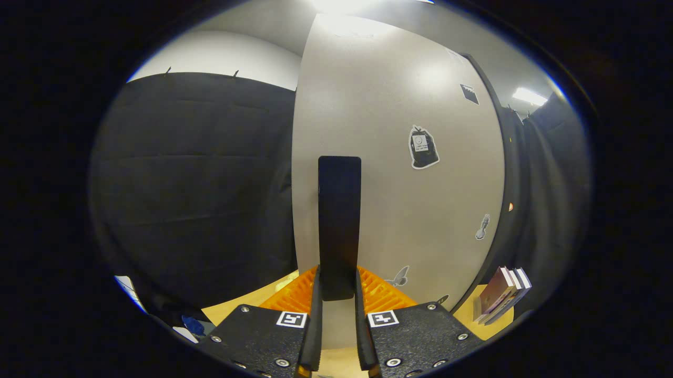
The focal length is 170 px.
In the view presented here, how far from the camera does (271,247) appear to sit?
0.998m

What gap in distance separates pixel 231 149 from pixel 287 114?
552 millimetres

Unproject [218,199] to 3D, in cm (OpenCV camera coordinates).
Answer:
(-65.2, 2.0, 74.3)

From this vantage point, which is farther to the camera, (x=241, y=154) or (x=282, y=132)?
(x=282, y=132)

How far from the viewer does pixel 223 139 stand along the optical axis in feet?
2.454

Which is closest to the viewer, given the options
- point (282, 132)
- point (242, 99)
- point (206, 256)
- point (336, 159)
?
point (336, 159)

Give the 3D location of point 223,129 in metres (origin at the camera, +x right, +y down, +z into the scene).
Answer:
(-0.672, -0.434, 0.740)

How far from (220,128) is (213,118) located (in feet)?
0.305

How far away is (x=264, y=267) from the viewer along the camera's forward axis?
0.944m

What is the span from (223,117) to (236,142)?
0.696 feet

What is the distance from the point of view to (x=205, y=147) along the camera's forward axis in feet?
2.172

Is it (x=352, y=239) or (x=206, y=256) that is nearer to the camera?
(x=352, y=239)

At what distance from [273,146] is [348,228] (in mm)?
1095

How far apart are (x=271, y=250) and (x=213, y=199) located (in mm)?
521

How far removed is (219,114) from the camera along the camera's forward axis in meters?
0.698

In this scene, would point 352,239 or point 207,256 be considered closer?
point 352,239

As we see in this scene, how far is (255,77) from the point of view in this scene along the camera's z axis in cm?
88.5

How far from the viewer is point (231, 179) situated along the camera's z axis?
0.810 metres

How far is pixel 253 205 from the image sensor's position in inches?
36.36

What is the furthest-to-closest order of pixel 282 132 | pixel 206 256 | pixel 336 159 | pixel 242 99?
pixel 282 132 > pixel 242 99 > pixel 206 256 > pixel 336 159

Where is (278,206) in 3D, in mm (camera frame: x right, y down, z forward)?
(-407, 75, 1052)

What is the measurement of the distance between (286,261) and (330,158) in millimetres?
1156

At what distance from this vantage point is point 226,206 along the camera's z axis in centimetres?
78.5
